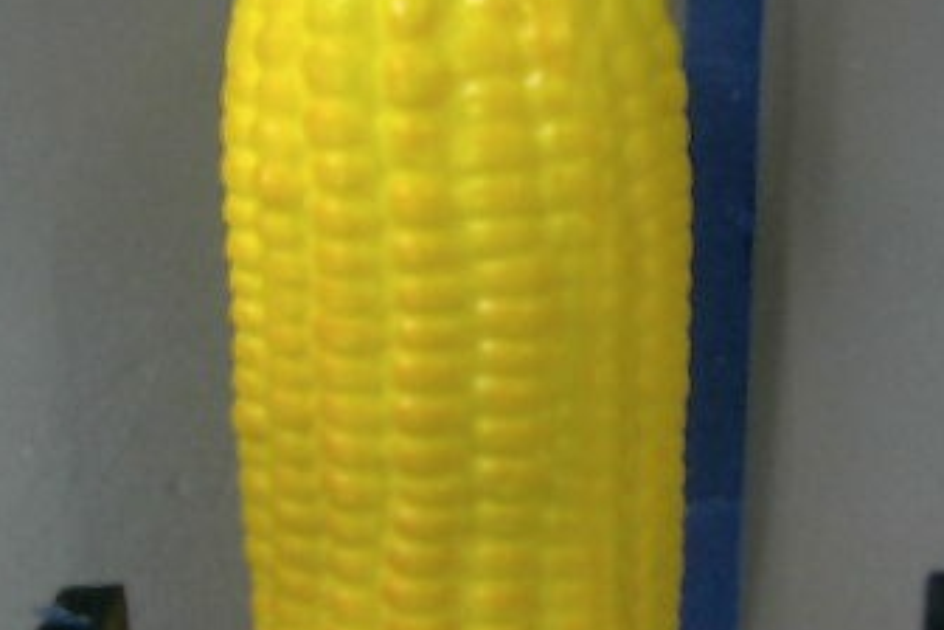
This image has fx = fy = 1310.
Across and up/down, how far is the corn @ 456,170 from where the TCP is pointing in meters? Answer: Left 0.008 meters, up 0.058 meters
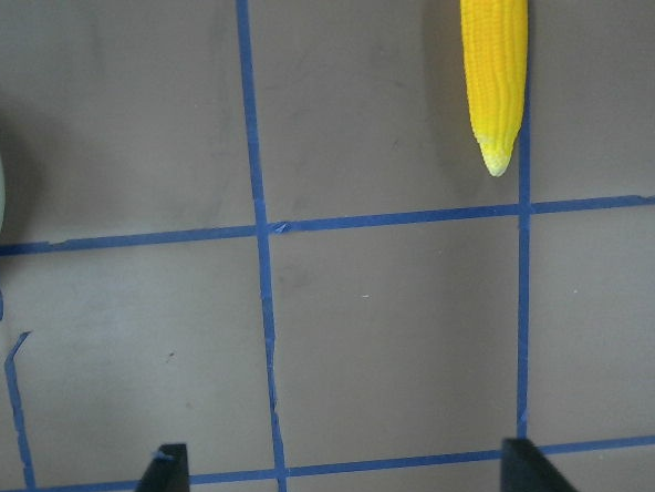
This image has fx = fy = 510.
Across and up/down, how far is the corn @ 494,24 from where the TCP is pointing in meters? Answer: Right 0.132 meters, up 0.218 meters
